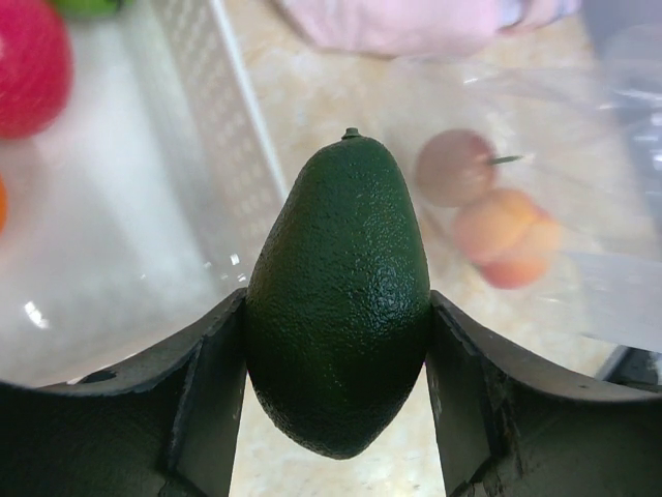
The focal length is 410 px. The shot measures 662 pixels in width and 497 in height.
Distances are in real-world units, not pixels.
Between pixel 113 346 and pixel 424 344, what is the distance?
0.201m

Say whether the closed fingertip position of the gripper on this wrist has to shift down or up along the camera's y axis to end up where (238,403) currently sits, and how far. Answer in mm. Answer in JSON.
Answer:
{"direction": "down", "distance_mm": 28}

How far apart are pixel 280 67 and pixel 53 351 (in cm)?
24.9

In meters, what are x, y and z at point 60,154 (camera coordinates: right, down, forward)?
(-0.162, -0.055, 0.235)

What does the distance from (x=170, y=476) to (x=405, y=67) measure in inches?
15.31

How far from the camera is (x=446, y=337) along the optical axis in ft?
0.368

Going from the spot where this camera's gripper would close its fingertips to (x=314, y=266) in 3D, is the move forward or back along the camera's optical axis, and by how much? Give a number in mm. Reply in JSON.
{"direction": "back", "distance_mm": 40}

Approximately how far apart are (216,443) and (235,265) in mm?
187

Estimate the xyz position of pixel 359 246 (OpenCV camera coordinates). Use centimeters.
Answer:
(0.6, -0.1, 10.9)

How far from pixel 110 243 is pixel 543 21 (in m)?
0.506

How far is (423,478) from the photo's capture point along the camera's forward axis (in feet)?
1.143

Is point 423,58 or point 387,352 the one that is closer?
point 387,352

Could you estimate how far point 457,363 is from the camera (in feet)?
0.332

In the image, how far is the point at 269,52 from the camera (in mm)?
314

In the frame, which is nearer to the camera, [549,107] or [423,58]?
[423,58]

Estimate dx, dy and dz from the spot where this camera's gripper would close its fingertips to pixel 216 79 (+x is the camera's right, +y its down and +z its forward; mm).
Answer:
(-69, -116, 81)

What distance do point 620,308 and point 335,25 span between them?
19.96 inches

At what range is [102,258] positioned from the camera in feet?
0.791

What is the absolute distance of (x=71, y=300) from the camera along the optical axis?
231mm

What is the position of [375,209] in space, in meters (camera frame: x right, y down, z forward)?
(0.011, -0.011, 0.113)

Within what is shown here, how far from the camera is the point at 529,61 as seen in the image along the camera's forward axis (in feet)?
1.594

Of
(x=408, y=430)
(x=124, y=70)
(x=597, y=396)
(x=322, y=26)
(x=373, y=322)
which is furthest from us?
(x=408, y=430)

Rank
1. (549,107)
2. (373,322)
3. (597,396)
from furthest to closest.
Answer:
(549,107), (373,322), (597,396)

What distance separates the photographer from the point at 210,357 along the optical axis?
97mm

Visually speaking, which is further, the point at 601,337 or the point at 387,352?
the point at 601,337

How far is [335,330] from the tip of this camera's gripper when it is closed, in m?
0.043

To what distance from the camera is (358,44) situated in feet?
1.120
